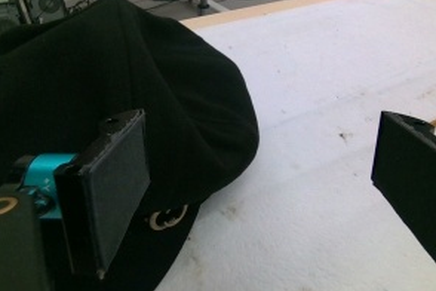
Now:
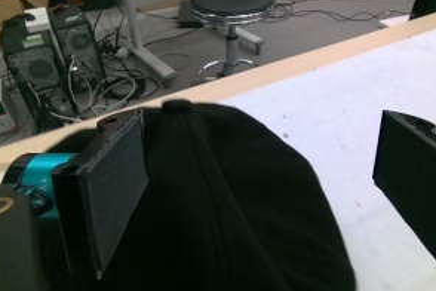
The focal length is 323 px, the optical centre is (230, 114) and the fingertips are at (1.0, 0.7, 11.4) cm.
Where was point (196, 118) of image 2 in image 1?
[130, 6]
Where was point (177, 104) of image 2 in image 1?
out of view
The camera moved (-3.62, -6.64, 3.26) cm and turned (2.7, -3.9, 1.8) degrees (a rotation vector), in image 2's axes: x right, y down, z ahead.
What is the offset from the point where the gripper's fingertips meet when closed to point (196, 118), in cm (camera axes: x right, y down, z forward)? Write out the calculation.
Match in image 1: (130, 6)
Lens distortion: small
With the camera's turn undone = (130, 6) rotated by (-2.7, 3.9, -1.8) degrees = (152, 27)
Shift in y = 27 − 118 = -91 px
Pixels from centre = 27 − 114 = -87 px
Depth = (focal length × move down − pixels from centre × move ahead) / shift = (323 × (-6.64) − (-87) × 3.26) / (-91) = (-2144.72 − (-283.62)) / (-91) = -1861.1 / (-91) = 20.5 cm
Right of the camera = (x − centre x) × depth / focal length = (196 − 230) × 20.5 / 323 = -2.2 cm
Down from the camera = (y − centre y) × depth / focal length = (118 − 114) × 20.5 / 323 = 0.3 cm
From the fingertips = (right, down, depth) − fingertips = (-2.2, 0.3, 20.5) − (1.0, 0.7, 11.4) = (-3.2, -0.4, 9.1) cm
Between the fingers? no
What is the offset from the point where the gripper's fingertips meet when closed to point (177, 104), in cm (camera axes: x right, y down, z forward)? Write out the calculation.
Match in image 1: out of view, so can't triangulate
Estimated depth ≈ 19.8 cm
Right of the camera = (x − centre x) × depth / focal length = (177 − 230) × 19.8 / 323 = -3.2 cm
Down from the camera = (y − centre y) × depth / focal length = (104 − 114) × 19.8 / 323 = -0.6 cm
From the fingertips = (right, down, depth) − fingertips = (-3.2, -0.6, 19.8) − (1.0, 0.7, 11.4) = (-4.2, -1.3, 8.4) cm
Between the fingers? no
